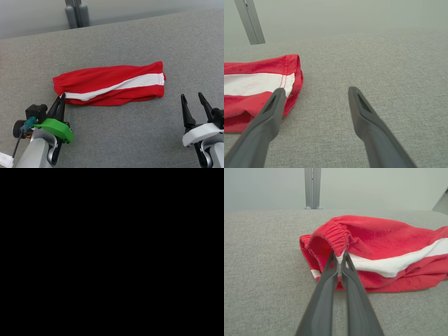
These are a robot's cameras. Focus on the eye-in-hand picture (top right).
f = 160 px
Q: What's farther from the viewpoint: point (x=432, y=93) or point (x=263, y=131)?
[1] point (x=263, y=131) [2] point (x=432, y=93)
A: 2
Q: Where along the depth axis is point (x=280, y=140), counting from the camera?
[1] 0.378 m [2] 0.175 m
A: 2
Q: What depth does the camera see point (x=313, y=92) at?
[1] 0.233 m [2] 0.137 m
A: 1
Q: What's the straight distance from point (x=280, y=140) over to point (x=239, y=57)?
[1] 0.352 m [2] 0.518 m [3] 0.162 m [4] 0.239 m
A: 4
